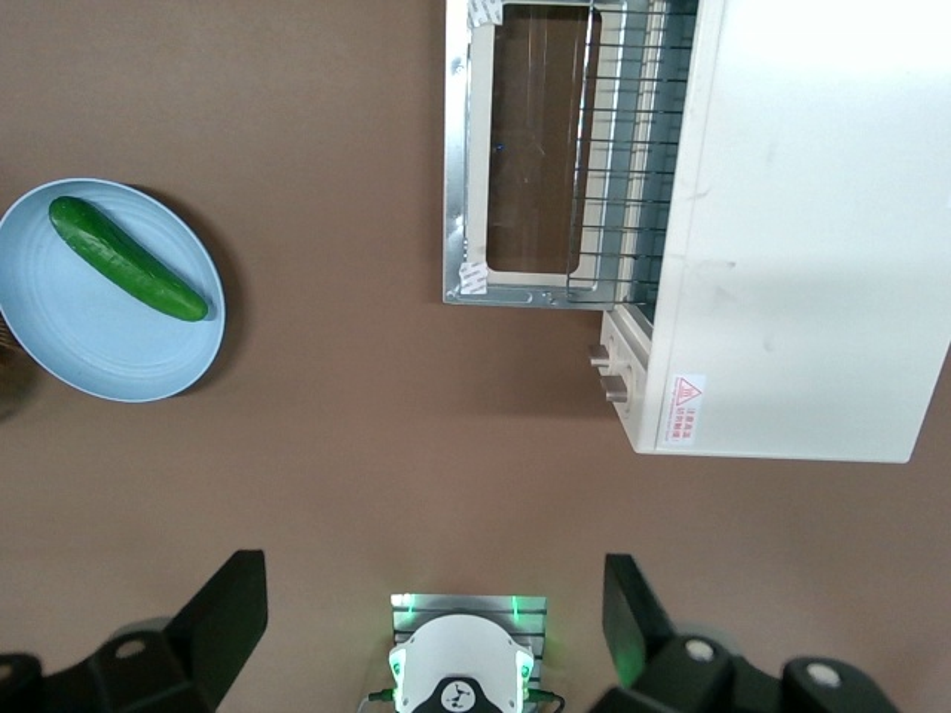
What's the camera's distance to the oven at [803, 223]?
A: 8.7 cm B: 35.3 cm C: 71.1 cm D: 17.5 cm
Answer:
B
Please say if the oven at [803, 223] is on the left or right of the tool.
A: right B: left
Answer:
A
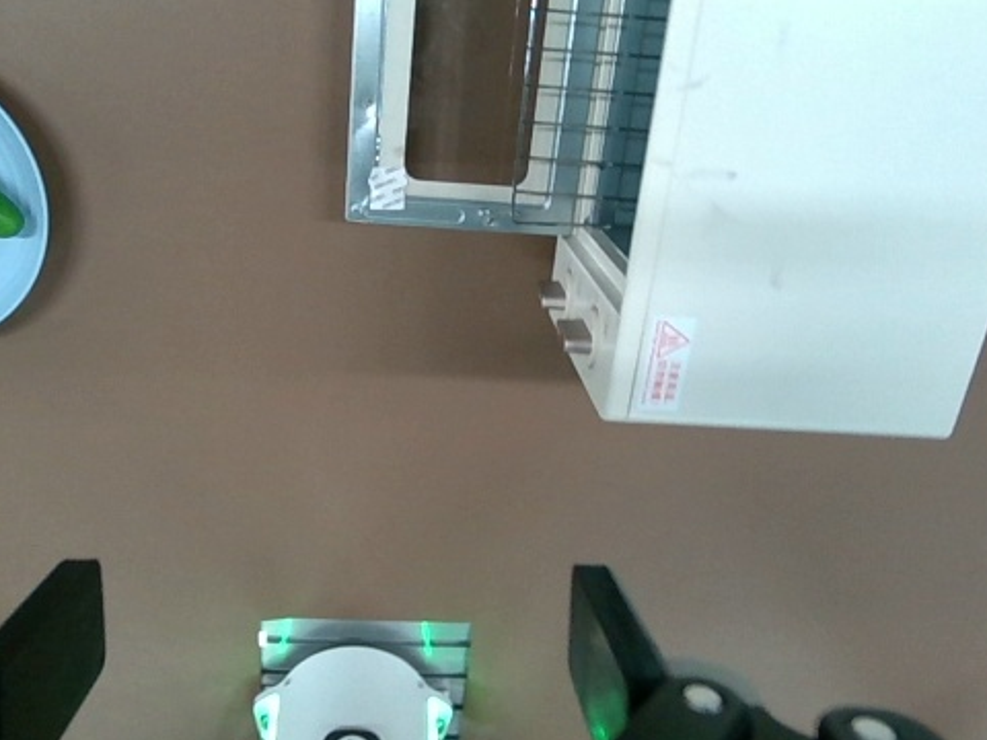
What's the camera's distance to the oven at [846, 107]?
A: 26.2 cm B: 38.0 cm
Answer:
B
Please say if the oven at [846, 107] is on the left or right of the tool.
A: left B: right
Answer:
B
